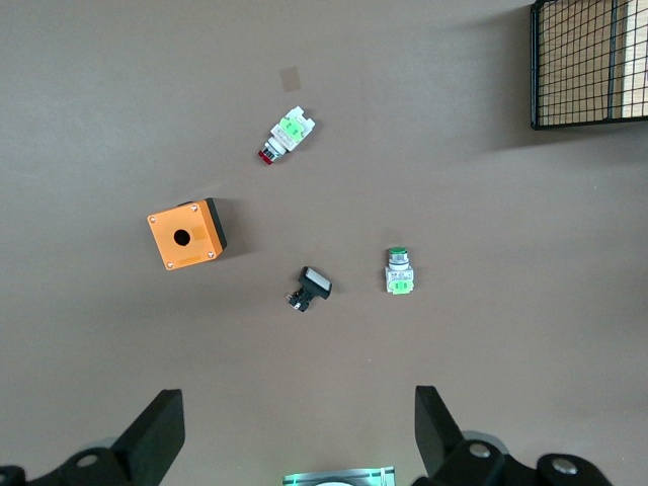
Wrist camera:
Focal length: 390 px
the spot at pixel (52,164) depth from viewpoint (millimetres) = 552
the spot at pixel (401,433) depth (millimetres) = 666
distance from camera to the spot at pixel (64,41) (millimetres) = 513
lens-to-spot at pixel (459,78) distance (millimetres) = 524
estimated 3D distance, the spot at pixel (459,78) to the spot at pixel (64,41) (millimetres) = 525
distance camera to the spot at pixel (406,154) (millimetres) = 549
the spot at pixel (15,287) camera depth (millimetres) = 598
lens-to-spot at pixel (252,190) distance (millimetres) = 562
